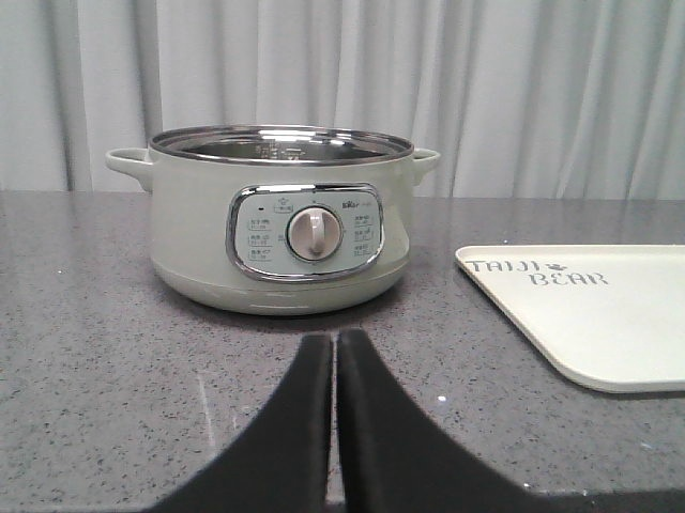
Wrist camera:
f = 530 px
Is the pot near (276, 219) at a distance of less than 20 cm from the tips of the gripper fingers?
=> no
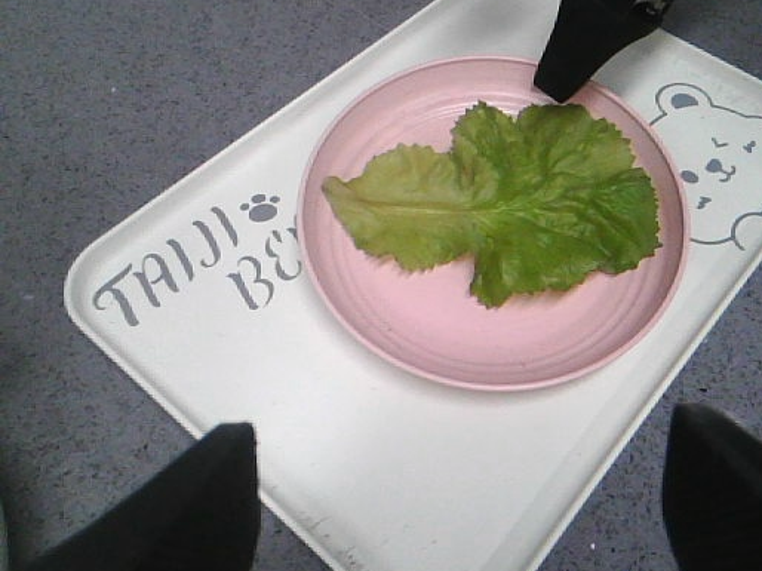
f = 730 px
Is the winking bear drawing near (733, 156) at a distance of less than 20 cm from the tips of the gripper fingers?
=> no
